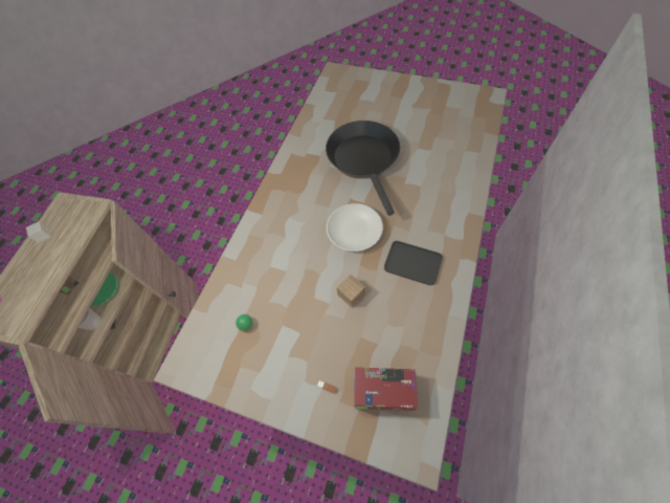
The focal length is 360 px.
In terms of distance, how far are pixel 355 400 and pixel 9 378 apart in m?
2.023

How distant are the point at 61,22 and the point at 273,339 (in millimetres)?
2404

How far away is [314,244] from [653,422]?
0.789 metres

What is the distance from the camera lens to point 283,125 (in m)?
2.600

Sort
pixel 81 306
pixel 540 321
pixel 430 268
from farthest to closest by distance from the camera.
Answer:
pixel 81 306, pixel 540 321, pixel 430 268

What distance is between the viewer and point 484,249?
201.2cm

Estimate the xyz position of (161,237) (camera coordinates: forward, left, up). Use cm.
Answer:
(219.3, 105.4, 8.6)

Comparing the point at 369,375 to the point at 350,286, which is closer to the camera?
the point at 369,375

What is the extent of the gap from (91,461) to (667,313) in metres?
2.118

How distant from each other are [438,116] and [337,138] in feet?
1.210

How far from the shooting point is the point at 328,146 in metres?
1.178

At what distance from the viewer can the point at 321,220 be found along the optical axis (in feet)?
3.557

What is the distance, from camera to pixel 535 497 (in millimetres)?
847

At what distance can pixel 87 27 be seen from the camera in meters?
2.166

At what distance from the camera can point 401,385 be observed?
784 mm

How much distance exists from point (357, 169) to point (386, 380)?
0.668 meters

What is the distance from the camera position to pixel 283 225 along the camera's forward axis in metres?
1.084

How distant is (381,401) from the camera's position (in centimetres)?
77.1

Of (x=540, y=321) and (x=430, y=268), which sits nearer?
(x=430, y=268)

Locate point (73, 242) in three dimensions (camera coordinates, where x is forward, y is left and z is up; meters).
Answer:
(1.266, 0.918, 0.031)

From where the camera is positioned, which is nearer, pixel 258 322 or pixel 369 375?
pixel 369 375

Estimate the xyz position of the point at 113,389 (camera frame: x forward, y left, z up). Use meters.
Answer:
(1.402, 0.862, -0.536)

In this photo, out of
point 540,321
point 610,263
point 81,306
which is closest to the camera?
point 610,263
